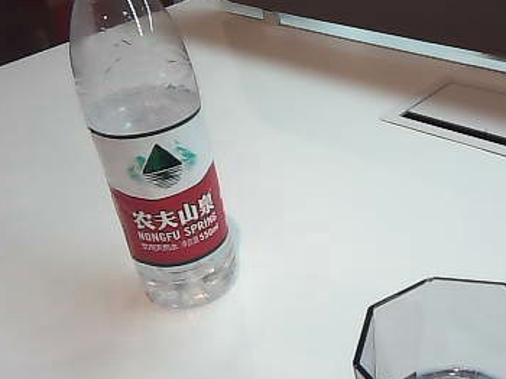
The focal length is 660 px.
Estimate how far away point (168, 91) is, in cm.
35.4
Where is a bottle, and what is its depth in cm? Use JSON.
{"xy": [132, 67], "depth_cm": 33.9}
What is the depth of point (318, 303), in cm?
42.5
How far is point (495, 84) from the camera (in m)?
0.687
